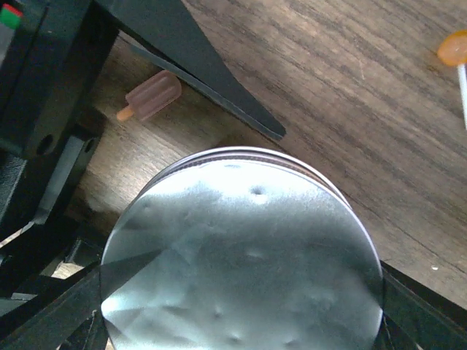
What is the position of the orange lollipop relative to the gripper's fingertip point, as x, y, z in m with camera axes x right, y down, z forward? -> (0.093, -0.088, 0.025)
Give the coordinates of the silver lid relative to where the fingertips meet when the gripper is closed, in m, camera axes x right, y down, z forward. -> (0.000, -0.013, -0.017)
